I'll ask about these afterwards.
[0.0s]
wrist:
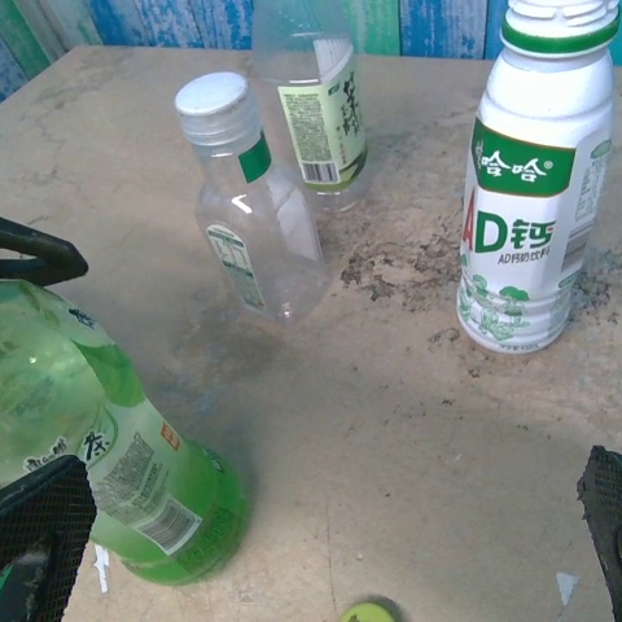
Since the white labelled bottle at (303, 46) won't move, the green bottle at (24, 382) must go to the right in the image to meet it.
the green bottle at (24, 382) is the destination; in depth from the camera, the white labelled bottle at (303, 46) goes closer
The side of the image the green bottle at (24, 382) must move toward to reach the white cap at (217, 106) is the right.
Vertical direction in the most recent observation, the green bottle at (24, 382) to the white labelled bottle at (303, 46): up.
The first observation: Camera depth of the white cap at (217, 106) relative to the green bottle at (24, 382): farther.
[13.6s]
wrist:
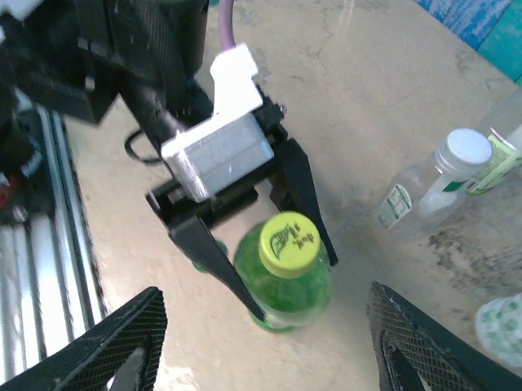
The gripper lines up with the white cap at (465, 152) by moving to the right.
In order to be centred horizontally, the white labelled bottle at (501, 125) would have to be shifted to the left.
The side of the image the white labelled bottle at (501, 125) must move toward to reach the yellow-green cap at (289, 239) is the left.
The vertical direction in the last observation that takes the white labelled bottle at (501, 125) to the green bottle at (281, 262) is down.
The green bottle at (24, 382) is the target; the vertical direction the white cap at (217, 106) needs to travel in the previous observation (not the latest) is down.
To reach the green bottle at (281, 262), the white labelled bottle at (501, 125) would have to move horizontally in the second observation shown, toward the left.
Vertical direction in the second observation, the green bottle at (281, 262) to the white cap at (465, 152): up.
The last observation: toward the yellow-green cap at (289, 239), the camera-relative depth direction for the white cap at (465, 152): closer
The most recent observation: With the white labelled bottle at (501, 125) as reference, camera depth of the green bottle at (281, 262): closer.
